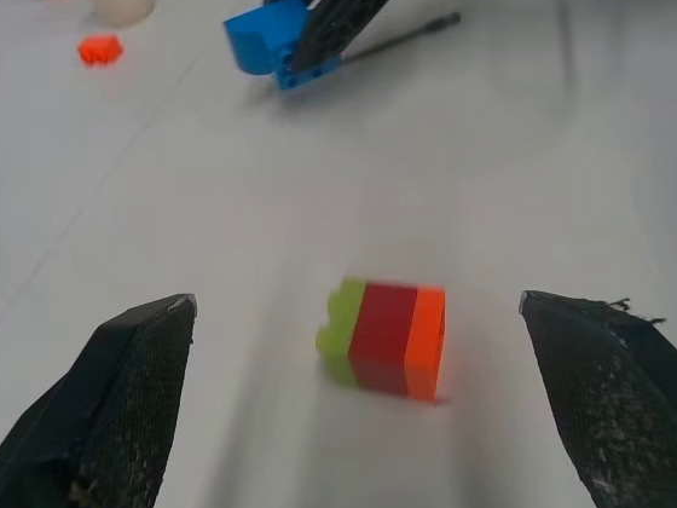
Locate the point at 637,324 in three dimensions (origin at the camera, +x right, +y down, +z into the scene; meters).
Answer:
(0.047, 0.011, 0.076)

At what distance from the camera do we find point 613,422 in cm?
7.3

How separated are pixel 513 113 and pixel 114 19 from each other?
15.69 inches

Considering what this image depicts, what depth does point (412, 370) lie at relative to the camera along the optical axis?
15.6 centimetres

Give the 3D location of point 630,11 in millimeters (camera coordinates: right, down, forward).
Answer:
(179, -149, 299)

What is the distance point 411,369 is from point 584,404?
0.078 meters

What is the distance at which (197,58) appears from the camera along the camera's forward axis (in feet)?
1.268

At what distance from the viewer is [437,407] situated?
174mm

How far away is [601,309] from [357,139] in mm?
210

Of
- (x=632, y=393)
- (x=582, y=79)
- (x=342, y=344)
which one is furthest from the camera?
(x=582, y=79)

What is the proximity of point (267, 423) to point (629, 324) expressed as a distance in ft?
0.458

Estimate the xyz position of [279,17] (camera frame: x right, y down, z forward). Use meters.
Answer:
(-0.032, -0.127, 0.256)

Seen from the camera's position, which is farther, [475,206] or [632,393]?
[475,206]

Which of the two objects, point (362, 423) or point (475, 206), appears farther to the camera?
point (475, 206)

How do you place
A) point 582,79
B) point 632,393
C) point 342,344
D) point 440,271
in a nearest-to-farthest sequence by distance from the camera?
point 632,393 → point 342,344 → point 440,271 → point 582,79

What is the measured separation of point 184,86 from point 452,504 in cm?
33.5

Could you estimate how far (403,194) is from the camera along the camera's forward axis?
24.3 cm

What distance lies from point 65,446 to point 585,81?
11.69 inches

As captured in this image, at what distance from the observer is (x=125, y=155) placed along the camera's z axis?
31.9 centimetres

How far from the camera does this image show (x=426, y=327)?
0.161m

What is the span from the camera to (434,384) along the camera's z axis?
16.4cm

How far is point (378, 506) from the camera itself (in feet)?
0.515

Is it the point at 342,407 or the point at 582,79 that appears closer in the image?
the point at 342,407
